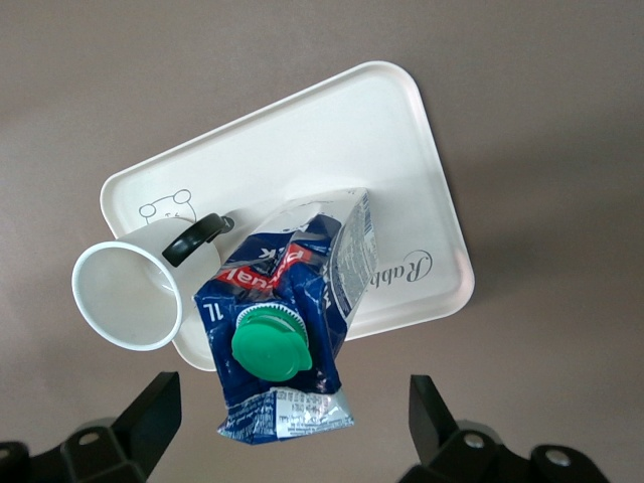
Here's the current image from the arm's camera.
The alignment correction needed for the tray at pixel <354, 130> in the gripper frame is four centimetres to the right and thirteen centimetres up.
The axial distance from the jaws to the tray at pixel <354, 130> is seventeen centimetres.
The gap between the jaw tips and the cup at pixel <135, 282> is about twenty-seven centimetres.
